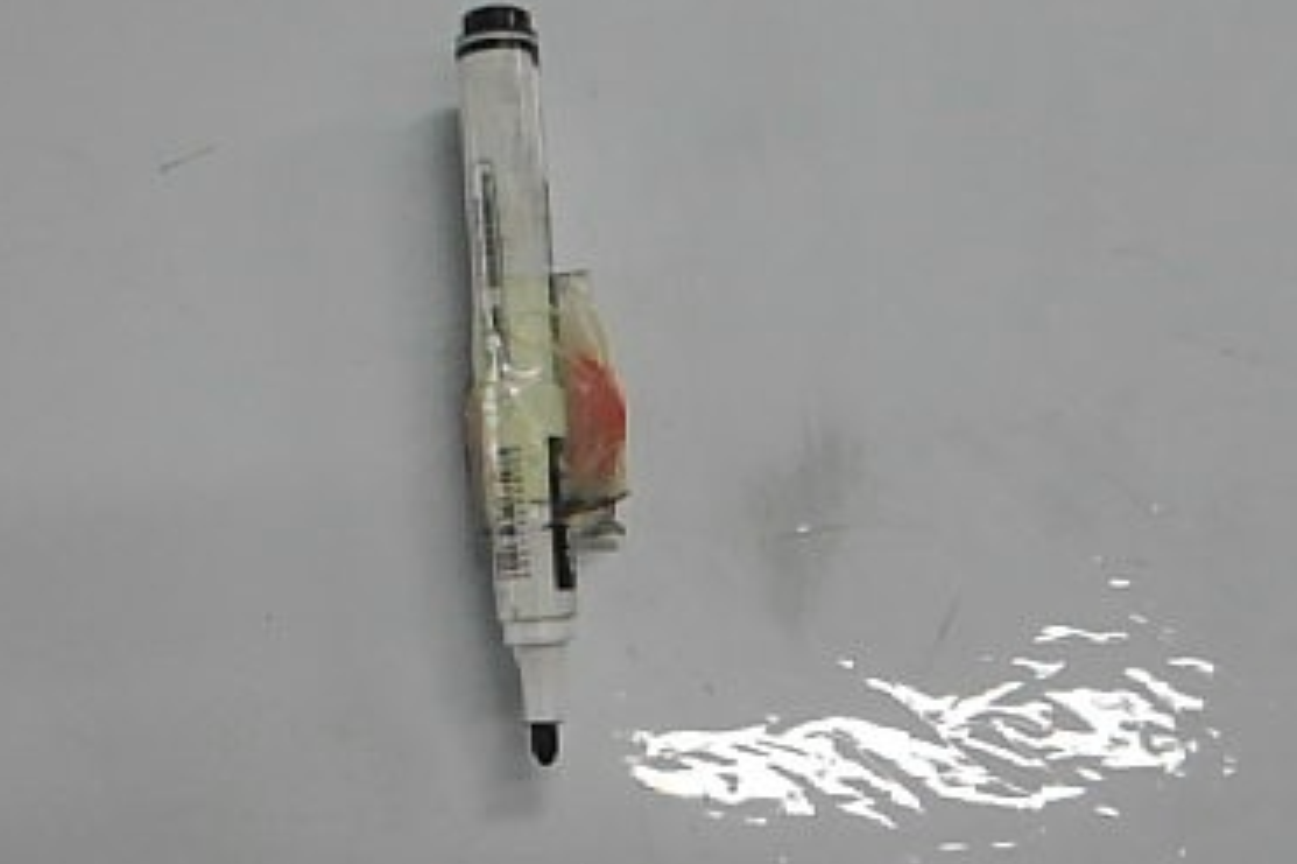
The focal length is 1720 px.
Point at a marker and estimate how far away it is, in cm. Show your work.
Location: (498, 57)
Opposite edges: (494, 8), (537, 756)
Size in pixels = √((537 − 494)² + (756 − 8)²) = 749 px
Physical size ≈ 13.3 cm
Depth = focal length × physical size ÷ size in pixels = 1720 × 13.3 ÷ 749 = 30.5 cm
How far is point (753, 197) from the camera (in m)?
0.33
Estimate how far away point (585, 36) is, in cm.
33.7
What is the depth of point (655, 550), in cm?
32.9
